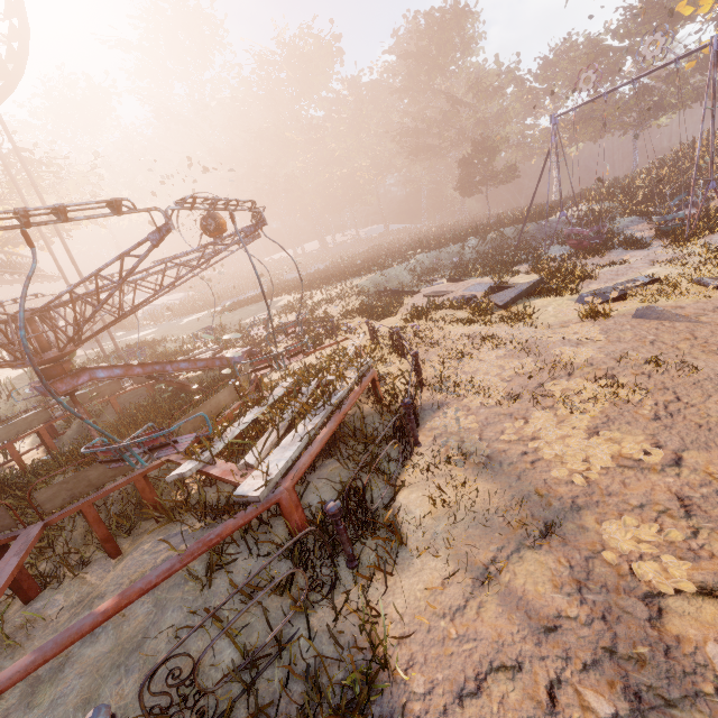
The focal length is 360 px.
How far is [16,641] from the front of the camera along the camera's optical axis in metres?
4.33

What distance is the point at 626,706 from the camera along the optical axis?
7.14 ft

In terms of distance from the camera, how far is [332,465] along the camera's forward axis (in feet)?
18.0

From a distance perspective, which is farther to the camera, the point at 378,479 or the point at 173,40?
the point at 173,40

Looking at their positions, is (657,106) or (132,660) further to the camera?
(657,106)

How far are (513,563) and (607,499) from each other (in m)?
1.19

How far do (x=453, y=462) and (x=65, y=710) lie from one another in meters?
4.48

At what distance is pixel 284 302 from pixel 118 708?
19650mm

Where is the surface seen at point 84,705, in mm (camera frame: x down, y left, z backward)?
(3118, 2471, -3234)

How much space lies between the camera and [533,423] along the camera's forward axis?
4867mm

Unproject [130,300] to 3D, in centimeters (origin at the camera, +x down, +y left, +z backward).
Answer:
(-661, 2562, -4028)

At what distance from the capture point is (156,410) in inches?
373

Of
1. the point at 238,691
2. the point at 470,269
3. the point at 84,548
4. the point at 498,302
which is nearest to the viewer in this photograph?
the point at 238,691

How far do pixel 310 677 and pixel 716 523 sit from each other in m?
3.53

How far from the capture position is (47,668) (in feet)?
11.9

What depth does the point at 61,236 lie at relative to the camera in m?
15.0

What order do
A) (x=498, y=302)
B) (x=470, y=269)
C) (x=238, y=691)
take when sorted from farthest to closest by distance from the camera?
1. (x=470, y=269)
2. (x=498, y=302)
3. (x=238, y=691)

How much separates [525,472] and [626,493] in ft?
3.06

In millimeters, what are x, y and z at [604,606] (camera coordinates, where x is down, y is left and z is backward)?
(1851, -1834, -2686)

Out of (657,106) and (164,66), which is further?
(164,66)

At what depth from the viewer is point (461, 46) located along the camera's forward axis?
153 ft

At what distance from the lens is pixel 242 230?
6617mm

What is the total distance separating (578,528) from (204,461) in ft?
14.5
